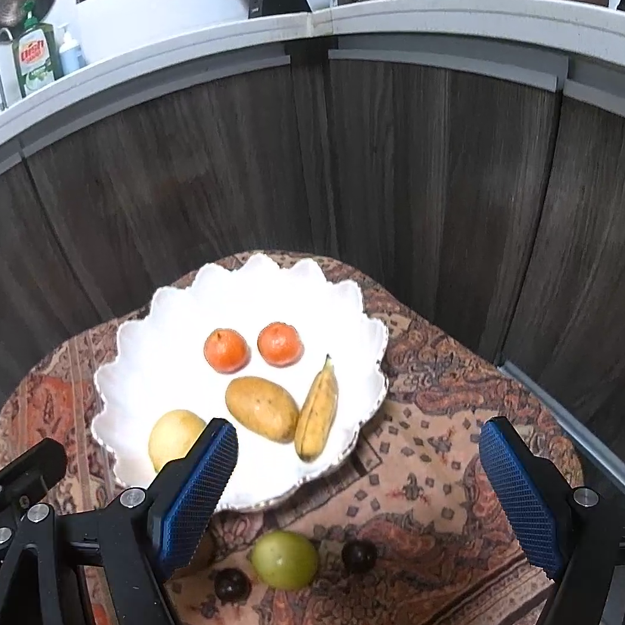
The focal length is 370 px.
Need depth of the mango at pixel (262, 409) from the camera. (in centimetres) approximately 30.0 centimetres
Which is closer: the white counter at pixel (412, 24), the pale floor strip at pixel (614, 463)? the white counter
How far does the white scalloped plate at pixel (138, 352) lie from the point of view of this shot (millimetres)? approximately 346 millimetres
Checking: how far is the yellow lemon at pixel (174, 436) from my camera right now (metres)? approximately 0.264 metres
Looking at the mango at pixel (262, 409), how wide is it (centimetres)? approximately 4.7 centimetres
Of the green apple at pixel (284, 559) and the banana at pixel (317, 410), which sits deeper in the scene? the banana
